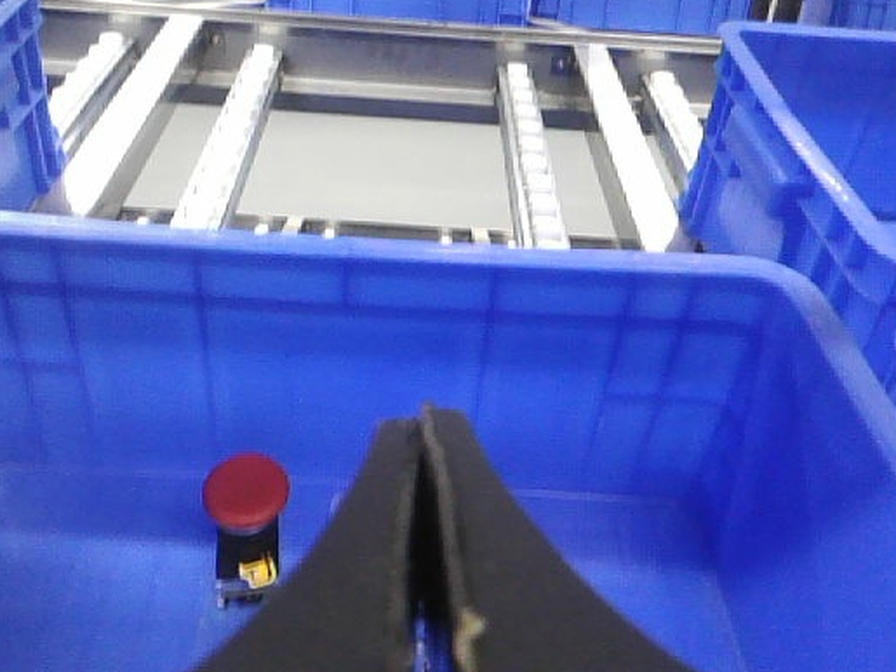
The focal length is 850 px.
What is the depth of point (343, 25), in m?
1.031
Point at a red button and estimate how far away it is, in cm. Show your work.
Location: (246, 491)
Endpoints: (217, 521), (276, 462)
Size in the image = √((276 - 217)² + (521 - 462)²) = 83 px
True size ≈ 3.7 cm
Distance = focal length × true size / size in the image = 850 × 3.7 / 83 = 37.9 cm
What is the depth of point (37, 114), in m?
0.669
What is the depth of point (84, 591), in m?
0.420
